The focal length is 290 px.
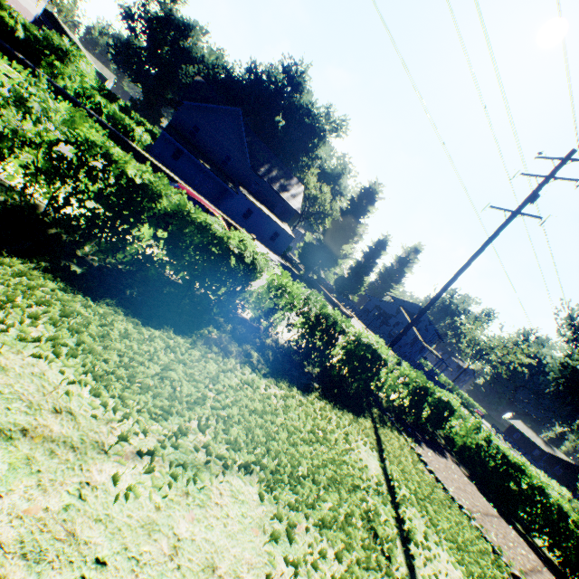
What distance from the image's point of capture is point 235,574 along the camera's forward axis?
2467 millimetres

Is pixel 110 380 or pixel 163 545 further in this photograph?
pixel 110 380

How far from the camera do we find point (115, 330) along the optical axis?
3.84 meters

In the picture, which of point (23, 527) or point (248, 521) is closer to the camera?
point (23, 527)

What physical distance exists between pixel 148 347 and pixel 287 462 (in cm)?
252

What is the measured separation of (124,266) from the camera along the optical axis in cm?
559

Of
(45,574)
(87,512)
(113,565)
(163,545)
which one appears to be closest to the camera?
(45,574)

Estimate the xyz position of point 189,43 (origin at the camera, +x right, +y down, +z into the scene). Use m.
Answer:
(-22.34, -54.88, 64.69)

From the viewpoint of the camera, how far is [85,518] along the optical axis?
207 centimetres

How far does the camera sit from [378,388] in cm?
1021

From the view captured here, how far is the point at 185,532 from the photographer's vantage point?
8.08 feet

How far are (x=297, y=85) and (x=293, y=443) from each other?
188ft

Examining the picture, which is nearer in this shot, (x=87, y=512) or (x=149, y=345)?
(x=87, y=512)

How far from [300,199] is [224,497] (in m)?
47.2

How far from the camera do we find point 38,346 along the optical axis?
2.90 m

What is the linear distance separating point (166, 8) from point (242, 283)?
88001 millimetres

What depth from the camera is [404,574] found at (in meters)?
3.99

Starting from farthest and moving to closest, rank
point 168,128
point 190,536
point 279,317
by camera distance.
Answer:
point 168,128 → point 279,317 → point 190,536

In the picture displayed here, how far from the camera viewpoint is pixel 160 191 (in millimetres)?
5125

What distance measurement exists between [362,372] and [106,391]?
25.9 feet

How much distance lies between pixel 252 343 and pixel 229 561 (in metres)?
4.47

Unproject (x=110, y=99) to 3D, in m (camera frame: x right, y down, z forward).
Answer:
(-27.81, -29.64, 45.06)

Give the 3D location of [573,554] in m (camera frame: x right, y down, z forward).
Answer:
(9.30, 8.68, 9.49)
